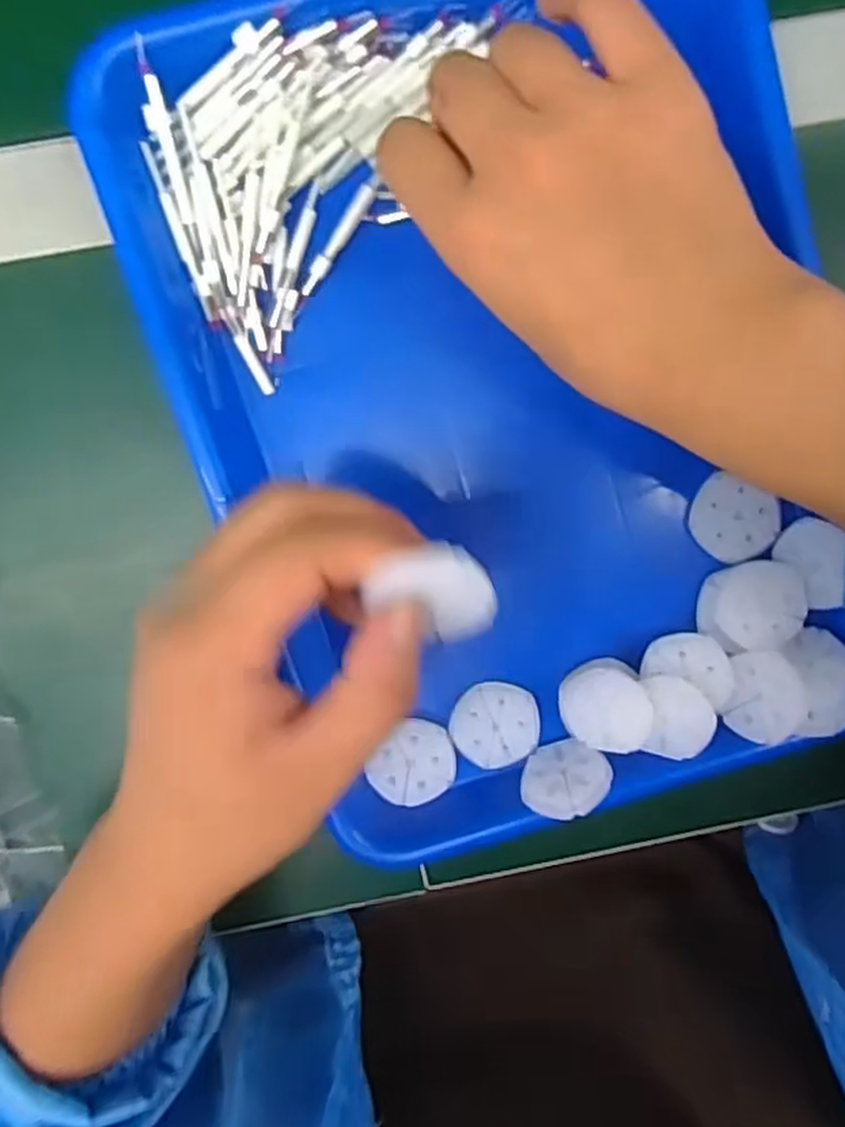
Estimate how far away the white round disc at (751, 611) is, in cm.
32.9
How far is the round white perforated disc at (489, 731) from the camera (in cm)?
33.3
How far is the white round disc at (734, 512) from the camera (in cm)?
33.0
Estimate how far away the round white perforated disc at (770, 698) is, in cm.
32.3
